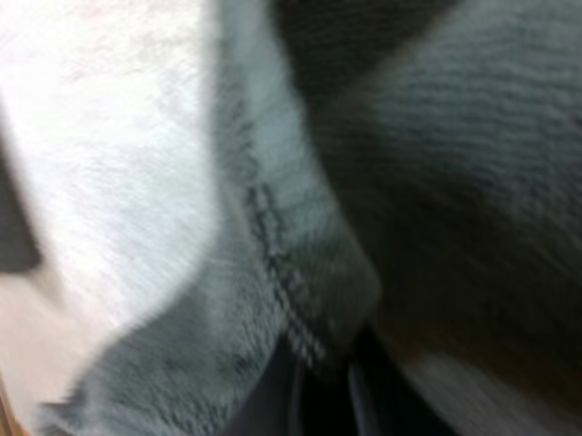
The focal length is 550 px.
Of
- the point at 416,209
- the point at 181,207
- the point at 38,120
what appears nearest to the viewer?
the point at 416,209

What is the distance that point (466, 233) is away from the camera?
0.115m

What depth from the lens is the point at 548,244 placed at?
0.350 ft

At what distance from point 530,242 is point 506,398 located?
0.119 feet

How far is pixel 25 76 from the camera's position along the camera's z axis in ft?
0.830

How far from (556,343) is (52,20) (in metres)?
0.209

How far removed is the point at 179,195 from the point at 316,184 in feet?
0.280

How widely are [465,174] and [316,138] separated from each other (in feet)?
0.121

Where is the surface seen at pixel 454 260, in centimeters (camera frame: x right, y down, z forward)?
(3.3, 0.7, 11.9)

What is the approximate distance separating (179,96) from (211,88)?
32mm

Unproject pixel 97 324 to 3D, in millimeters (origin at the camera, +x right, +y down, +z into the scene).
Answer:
(-108, 53, 302)

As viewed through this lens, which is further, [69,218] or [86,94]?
[69,218]

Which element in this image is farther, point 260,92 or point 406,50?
point 260,92

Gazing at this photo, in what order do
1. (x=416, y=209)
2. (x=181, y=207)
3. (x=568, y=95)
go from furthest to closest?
(x=181, y=207) → (x=416, y=209) → (x=568, y=95)

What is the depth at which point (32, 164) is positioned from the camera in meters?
0.286

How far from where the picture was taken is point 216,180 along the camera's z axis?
6.66 inches

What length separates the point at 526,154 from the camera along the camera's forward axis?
10.4 centimetres

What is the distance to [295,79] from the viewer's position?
13.0cm

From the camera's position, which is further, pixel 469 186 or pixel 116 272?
pixel 116 272

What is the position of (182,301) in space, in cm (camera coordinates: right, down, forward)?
(-4.2, 2.7, 20.3)

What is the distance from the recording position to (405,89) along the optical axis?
11.5 cm

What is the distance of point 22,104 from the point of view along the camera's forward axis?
267 millimetres
